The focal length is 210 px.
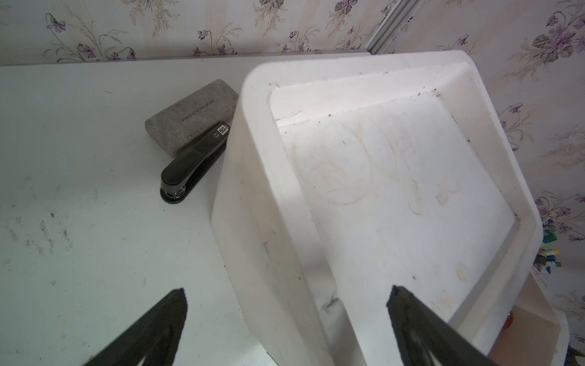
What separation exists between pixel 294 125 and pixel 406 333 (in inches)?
4.71

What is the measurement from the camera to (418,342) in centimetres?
8.2

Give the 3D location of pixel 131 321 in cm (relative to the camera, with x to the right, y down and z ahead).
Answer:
(-20.1, 16.1, 26.0)

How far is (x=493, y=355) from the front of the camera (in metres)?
0.447

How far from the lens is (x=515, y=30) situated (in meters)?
0.493

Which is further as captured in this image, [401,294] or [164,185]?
[164,185]

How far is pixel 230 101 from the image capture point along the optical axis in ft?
1.262

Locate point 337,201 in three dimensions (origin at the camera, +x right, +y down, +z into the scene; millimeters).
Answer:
(30, 11, 139)

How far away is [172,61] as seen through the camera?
15.91 inches

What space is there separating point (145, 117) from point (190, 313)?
0.297 metres

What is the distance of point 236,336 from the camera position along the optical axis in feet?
0.974

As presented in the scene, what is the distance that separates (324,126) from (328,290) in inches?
4.11

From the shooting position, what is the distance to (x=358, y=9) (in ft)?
1.909

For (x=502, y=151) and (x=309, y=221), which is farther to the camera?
(x=502, y=151)

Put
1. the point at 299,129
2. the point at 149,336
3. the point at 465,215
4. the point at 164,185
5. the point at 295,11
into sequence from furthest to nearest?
the point at 295,11 → the point at 164,185 → the point at 465,215 → the point at 299,129 → the point at 149,336

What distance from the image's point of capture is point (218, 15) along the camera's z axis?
410 mm

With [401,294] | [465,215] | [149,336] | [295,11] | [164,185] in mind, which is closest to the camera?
[149,336]

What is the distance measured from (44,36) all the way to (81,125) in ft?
0.459

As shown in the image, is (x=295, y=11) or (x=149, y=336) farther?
(x=295, y=11)

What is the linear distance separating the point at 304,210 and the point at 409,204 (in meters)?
0.111

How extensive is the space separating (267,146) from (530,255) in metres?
0.264

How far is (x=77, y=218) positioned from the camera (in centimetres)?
27.1

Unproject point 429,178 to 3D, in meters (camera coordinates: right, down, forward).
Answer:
(0.120, -0.004, 0.186)
